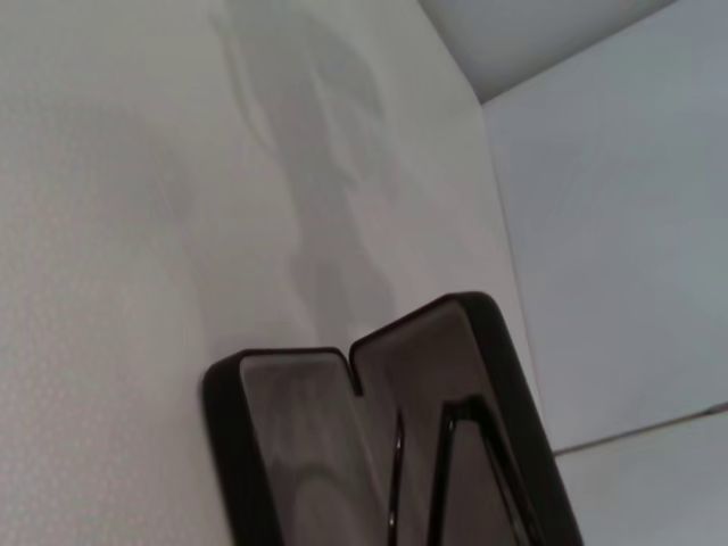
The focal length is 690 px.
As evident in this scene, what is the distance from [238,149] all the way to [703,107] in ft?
1.28

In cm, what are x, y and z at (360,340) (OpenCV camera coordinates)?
(-0.4, 2.3, 24.2)

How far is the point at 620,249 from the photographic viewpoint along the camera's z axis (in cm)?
48.2

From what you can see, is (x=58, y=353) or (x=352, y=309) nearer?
(x=58, y=353)

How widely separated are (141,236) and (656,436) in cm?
32.8

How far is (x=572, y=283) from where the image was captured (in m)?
0.49

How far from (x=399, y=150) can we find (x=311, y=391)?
0.22 metres

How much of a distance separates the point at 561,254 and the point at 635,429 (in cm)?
14.3

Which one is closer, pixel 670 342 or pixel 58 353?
pixel 58 353

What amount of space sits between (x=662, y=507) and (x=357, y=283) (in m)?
0.22

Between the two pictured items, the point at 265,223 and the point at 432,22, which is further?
the point at 432,22

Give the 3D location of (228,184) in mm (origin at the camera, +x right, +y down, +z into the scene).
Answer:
(-50, -32, 242)

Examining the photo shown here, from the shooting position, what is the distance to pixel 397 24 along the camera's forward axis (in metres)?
0.51

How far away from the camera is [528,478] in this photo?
17.7 centimetres

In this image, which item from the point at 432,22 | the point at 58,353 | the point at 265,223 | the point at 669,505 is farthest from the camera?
the point at 432,22

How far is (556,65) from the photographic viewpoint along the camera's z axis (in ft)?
2.00

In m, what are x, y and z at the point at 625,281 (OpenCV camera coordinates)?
(0.171, 0.005, 0.467)

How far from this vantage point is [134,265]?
0.621 feet

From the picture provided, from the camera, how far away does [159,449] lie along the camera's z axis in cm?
17.5

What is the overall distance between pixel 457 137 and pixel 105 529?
43.3 centimetres

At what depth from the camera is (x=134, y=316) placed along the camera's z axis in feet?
0.60

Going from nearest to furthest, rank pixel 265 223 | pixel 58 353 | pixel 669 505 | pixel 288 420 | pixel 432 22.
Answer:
pixel 58 353 → pixel 288 420 → pixel 265 223 → pixel 669 505 → pixel 432 22

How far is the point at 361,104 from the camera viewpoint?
38.3cm
